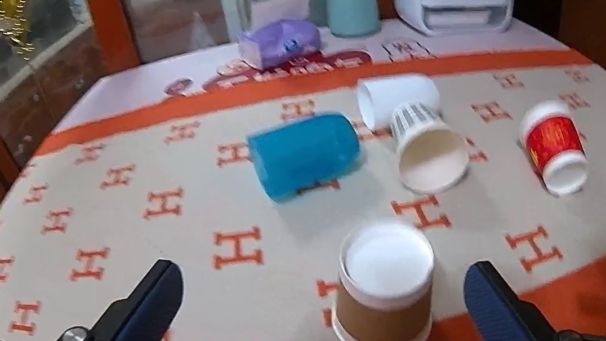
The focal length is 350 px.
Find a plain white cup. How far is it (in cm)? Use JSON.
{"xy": [397, 98], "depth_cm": 39.0}
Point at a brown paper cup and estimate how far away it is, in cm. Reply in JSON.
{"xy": [384, 290], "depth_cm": 17.4}
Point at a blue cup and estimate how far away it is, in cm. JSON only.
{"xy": [304, 155], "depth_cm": 33.3}
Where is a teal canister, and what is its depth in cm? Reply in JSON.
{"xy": [352, 5], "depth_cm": 65.9}
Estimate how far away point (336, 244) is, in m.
0.30
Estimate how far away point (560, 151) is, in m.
0.28
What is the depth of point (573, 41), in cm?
172.2
